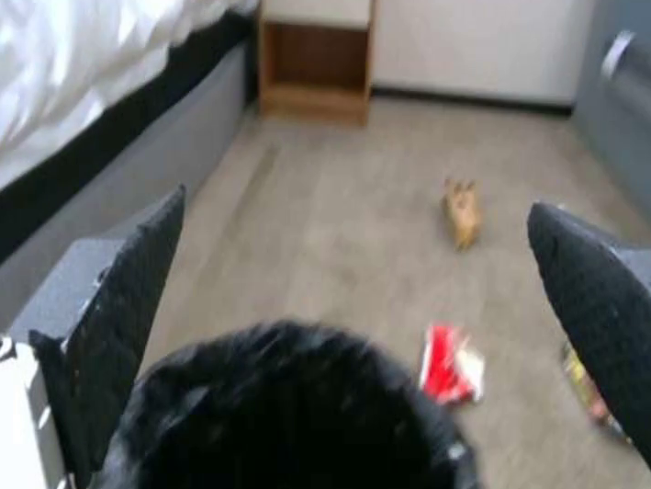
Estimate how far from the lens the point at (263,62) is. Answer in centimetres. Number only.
157.2
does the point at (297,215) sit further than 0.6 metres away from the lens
Yes.
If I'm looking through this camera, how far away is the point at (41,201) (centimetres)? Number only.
65.8
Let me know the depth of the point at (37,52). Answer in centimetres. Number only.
55.7
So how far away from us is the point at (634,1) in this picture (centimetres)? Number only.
143.0
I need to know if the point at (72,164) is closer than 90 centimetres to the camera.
Yes.
